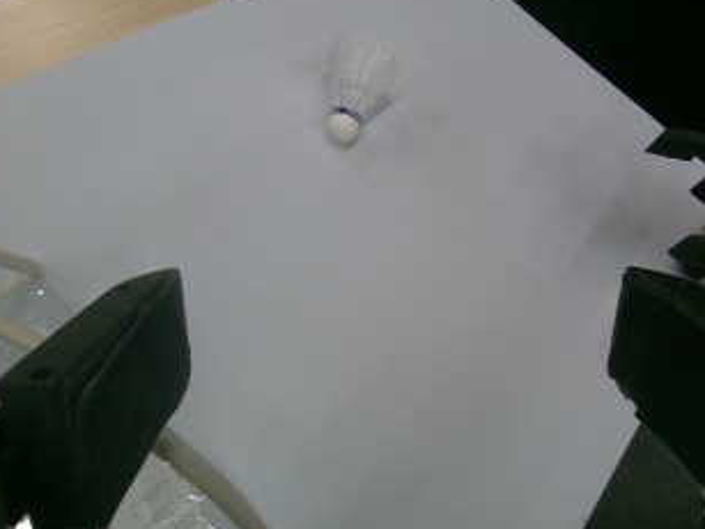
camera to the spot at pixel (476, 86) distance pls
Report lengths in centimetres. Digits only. 48.8
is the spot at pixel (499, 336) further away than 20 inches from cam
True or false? False.
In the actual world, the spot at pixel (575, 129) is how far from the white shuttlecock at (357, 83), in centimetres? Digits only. 24.4
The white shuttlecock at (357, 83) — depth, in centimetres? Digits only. 39.9
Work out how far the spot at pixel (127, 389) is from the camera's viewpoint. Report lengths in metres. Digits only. 0.072
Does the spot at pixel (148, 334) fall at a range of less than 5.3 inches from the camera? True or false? True.
